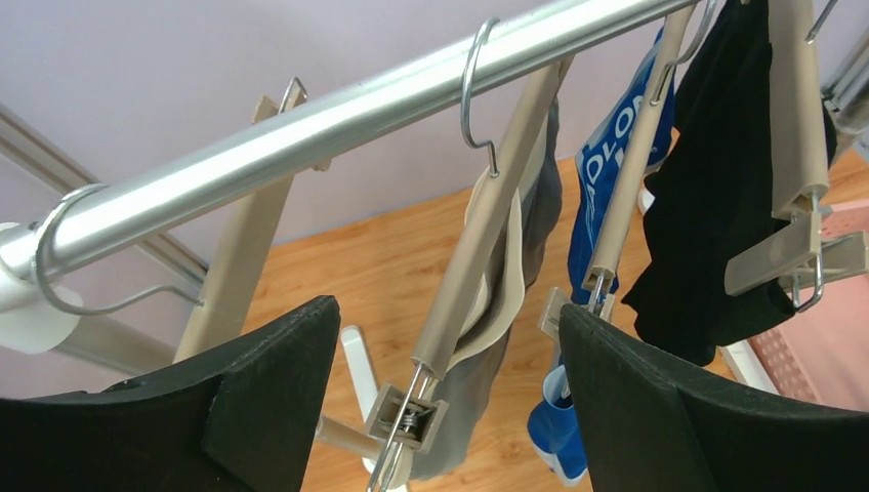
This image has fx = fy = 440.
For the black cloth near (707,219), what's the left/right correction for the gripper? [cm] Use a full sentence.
Measured sideways from the fingers, the position of the black cloth near (707,219) is 17.3 centimetres to the right.

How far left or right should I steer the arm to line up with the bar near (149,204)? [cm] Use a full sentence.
Measured sideways from the fingers, the position of the bar near (149,204) is 9.5 centimetres to the left.

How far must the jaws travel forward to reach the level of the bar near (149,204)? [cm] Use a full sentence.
Depth-wise, along the approach, the bar near (149,204) lies in front of the fingers by 1.9 centimetres.

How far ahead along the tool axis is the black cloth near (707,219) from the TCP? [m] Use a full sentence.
The approach depth from the fingertips to the black cloth near (707,219) is about 0.122 metres.

